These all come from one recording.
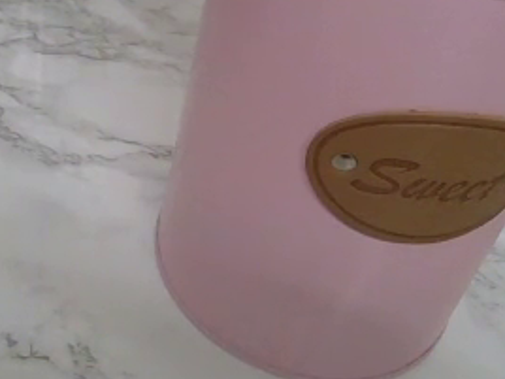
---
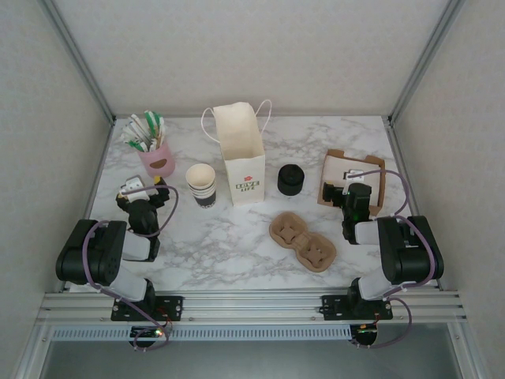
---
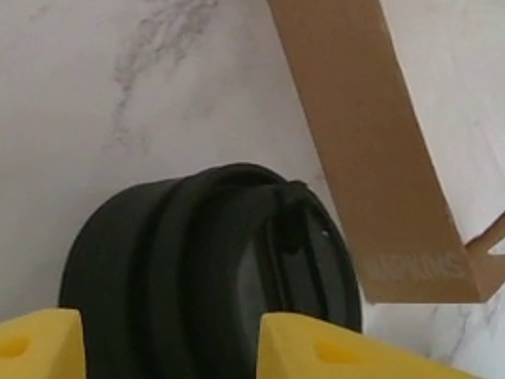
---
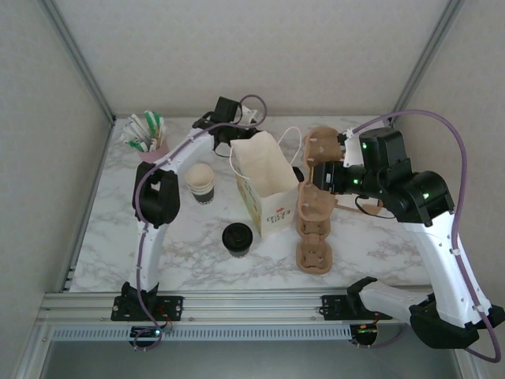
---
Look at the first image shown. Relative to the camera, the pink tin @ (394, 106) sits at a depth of 16.6 centimeters.
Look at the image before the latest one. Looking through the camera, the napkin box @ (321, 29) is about 31.3 centimeters away.
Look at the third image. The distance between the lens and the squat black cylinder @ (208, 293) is 20.7 centimeters.
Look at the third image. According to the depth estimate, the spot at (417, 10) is 37.6 centimeters from the camera.
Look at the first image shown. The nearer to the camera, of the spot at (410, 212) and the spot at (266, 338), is the spot at (410, 212).
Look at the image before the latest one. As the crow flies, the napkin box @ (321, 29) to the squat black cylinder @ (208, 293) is 14.9 centimeters.
